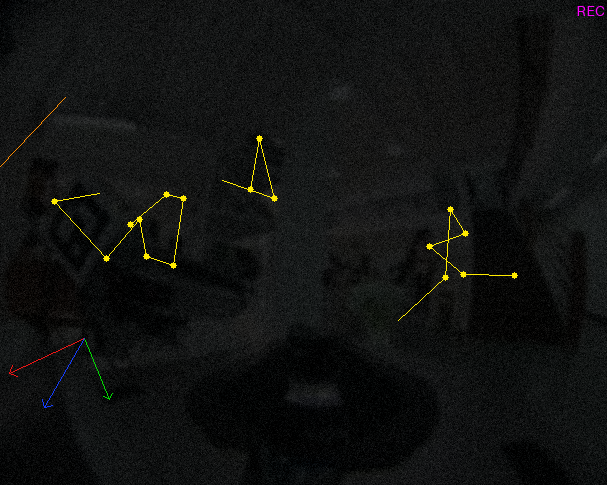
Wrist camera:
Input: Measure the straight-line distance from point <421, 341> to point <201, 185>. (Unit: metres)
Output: 2.99 m
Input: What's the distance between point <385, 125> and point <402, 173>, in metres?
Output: 2.09 m
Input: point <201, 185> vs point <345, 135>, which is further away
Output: Point <345, 135>
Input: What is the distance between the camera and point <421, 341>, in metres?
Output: 1.64 m
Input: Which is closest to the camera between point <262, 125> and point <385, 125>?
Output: Point <262, 125>
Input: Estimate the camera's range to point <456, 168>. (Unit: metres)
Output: 4.88 m
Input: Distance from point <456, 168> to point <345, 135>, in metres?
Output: 4.41 m
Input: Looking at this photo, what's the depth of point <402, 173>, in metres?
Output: 6.32 m
